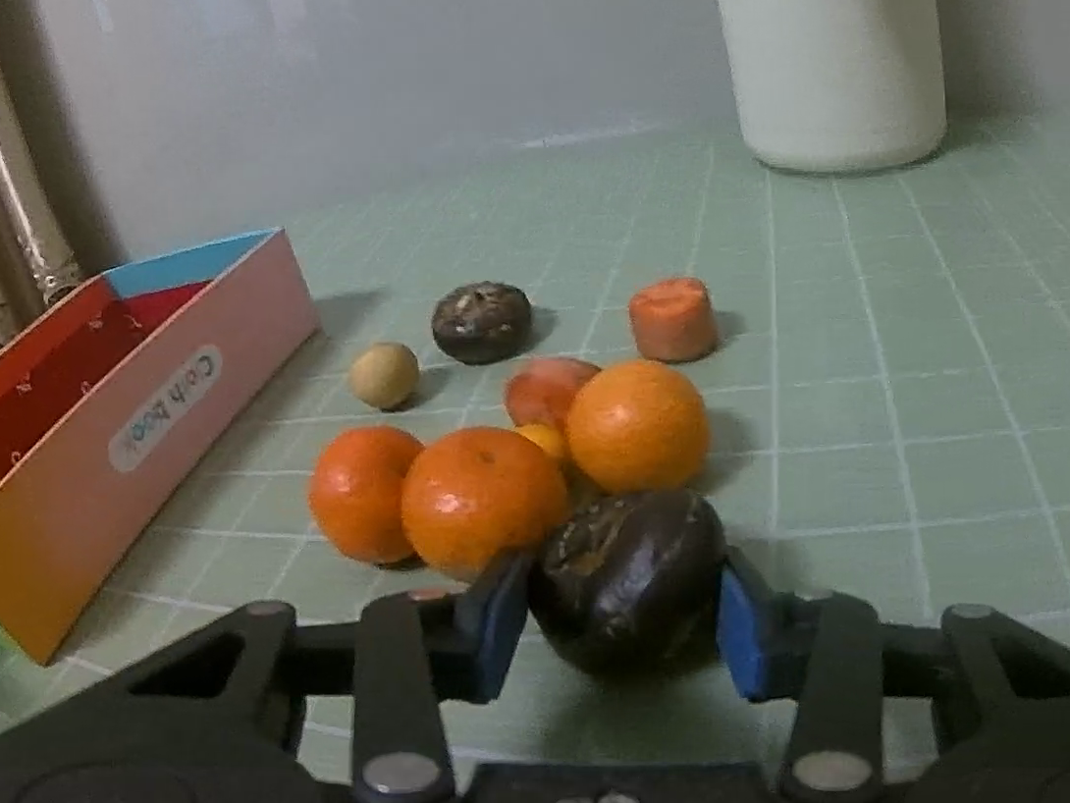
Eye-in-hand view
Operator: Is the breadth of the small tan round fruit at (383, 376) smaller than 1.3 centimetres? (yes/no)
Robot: No
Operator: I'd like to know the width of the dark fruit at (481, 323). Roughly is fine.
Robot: About 4 centimetres
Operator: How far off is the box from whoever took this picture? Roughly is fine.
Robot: About 22 centimetres
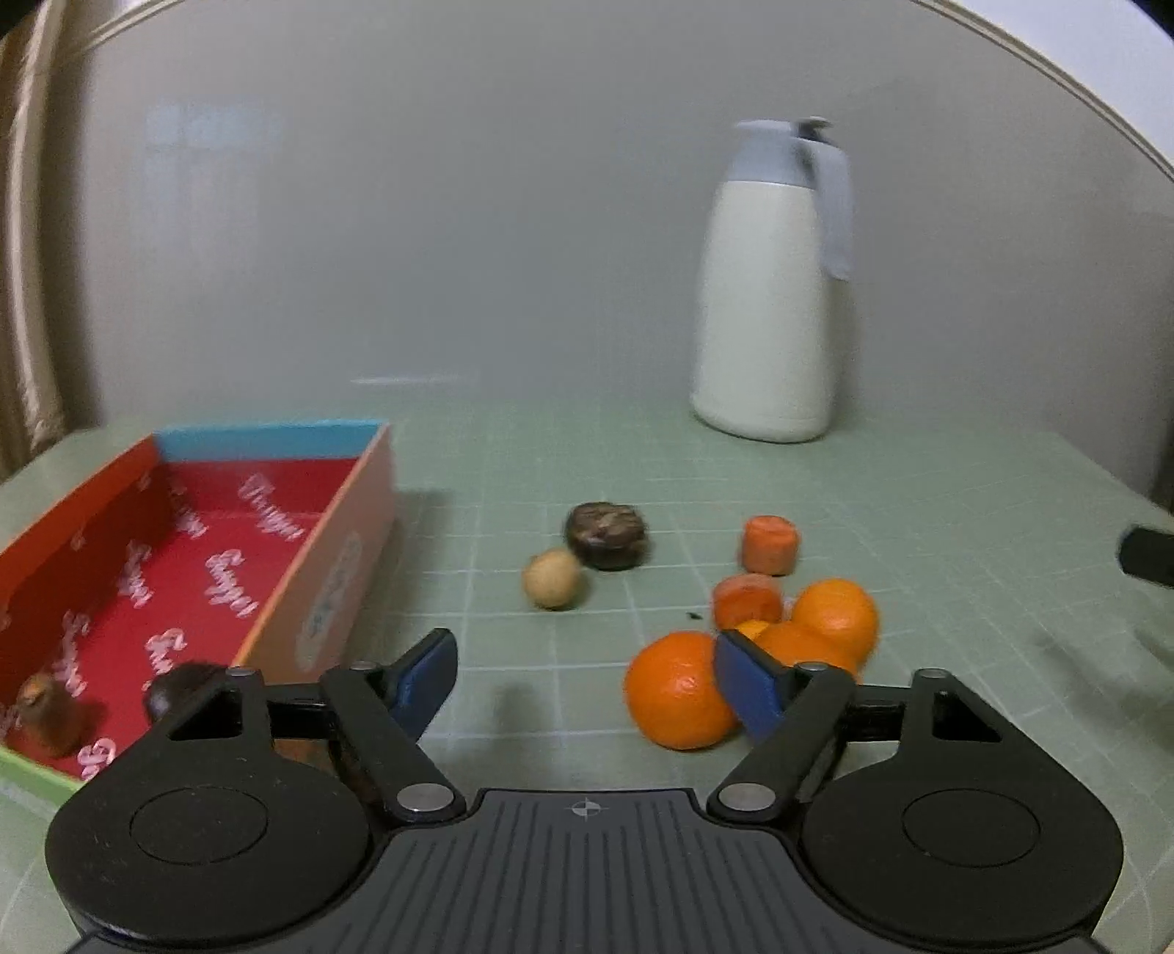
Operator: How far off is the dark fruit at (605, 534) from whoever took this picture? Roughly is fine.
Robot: About 26 centimetres
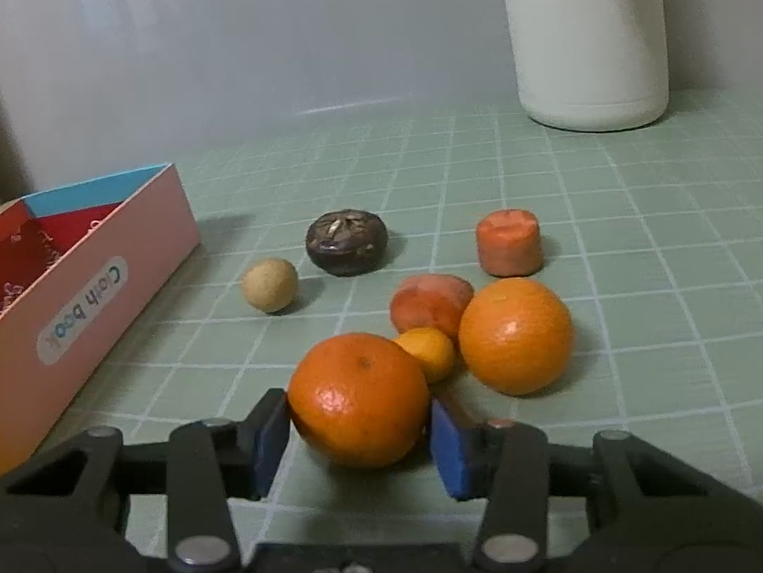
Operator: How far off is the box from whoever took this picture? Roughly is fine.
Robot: About 19 centimetres
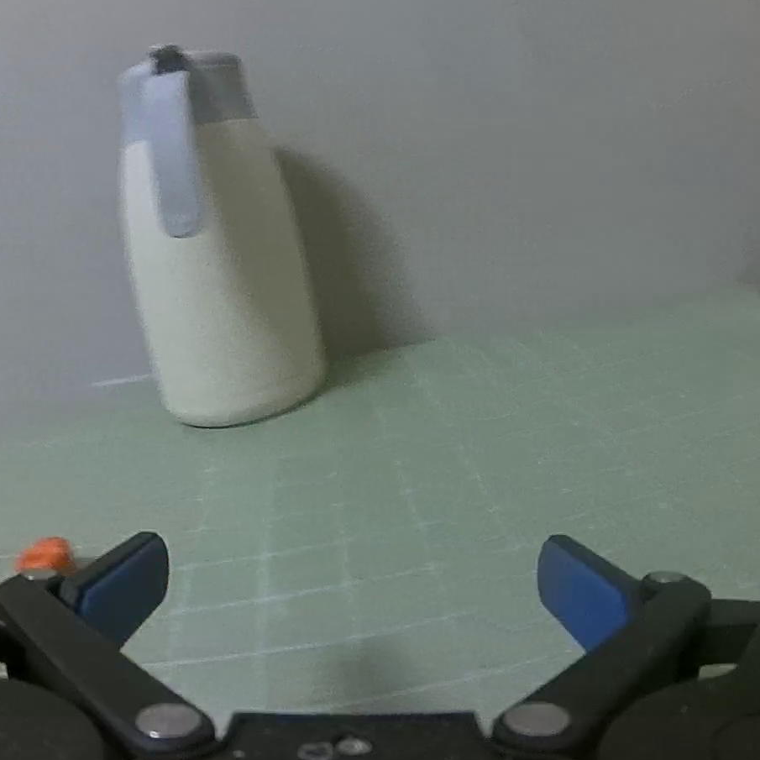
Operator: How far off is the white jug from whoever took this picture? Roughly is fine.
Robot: About 43 centimetres
